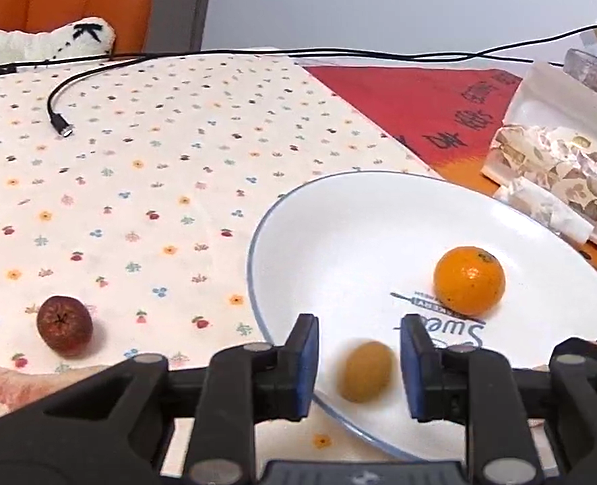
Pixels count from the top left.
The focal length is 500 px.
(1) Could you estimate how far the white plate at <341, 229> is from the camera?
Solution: About 28 cm from the camera.
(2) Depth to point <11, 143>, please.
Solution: Close to 32 cm.
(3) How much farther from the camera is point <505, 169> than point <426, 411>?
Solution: Roughly 30 cm farther from the camera.
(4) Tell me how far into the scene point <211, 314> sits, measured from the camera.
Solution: I'd say 24 cm.
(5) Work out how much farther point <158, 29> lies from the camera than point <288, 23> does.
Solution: Roughly 33 cm farther from the camera.
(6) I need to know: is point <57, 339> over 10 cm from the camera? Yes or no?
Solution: Yes.
